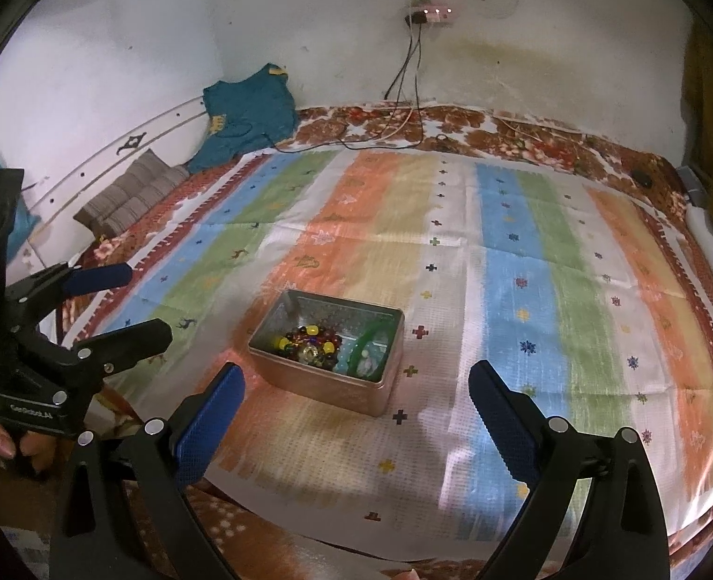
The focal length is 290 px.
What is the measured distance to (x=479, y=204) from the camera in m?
0.526

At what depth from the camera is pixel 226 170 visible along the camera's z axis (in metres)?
0.788

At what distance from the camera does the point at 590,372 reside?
0.263 metres

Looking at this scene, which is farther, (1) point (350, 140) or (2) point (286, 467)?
(1) point (350, 140)

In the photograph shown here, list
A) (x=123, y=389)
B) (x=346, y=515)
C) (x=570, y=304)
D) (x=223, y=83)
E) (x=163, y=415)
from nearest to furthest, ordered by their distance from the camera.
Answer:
(x=346, y=515)
(x=163, y=415)
(x=123, y=389)
(x=570, y=304)
(x=223, y=83)

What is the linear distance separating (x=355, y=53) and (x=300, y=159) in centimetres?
56.7

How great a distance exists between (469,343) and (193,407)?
12.02 inches

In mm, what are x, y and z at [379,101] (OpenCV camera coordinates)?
(89, -745, 965)

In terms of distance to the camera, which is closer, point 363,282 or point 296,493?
point 296,493

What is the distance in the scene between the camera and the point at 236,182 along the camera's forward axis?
71.6 cm

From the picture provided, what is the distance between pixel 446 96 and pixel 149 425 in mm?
1171

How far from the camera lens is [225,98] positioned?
0.950 metres

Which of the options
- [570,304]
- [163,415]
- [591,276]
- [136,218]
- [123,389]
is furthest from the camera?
[136,218]

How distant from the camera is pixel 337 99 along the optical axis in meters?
1.009

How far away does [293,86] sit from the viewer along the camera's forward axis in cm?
101.1

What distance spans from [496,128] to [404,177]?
47.6 centimetres

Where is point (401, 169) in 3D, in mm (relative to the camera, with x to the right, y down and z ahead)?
(109, -294, 654)

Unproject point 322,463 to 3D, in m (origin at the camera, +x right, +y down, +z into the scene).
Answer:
(-0.032, 0.160, 0.230)

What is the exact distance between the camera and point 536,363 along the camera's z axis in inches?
11.27

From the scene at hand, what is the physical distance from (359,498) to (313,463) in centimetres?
5.5

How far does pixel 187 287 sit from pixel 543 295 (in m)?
0.565

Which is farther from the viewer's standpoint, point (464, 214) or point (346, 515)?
point (464, 214)

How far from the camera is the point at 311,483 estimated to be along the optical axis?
21.4cm
